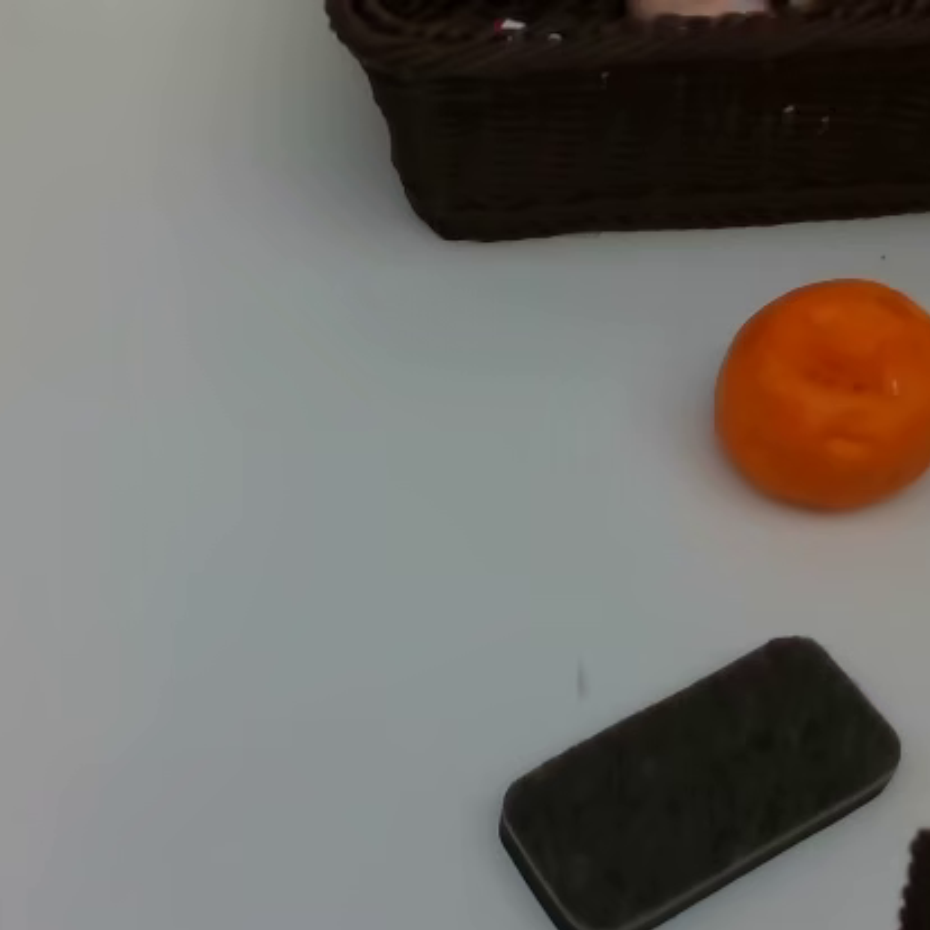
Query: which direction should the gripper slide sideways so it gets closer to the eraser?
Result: right
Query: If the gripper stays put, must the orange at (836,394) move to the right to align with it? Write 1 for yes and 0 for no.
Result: 0
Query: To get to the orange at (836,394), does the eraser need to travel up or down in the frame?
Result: up
